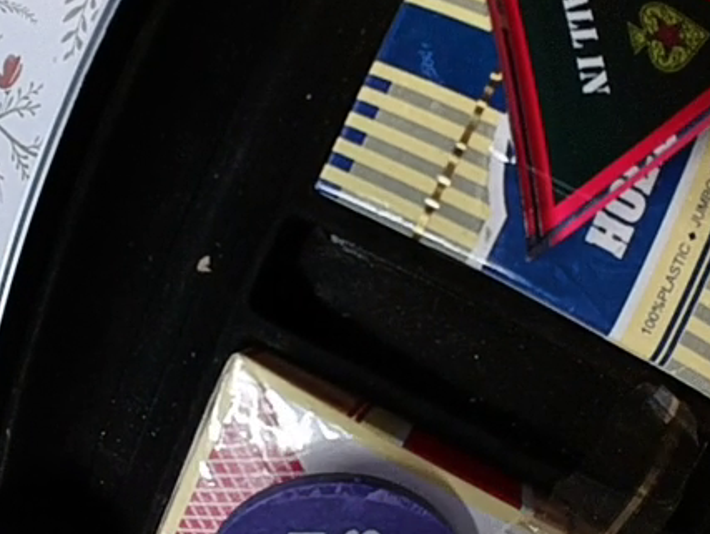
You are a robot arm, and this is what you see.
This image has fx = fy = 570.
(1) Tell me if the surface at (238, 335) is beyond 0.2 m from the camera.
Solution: No
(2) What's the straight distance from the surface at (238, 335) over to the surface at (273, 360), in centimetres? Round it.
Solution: 1
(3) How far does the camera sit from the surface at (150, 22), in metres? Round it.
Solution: 0.11
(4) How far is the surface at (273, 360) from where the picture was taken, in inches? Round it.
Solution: 4
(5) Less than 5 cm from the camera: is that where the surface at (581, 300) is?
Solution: No
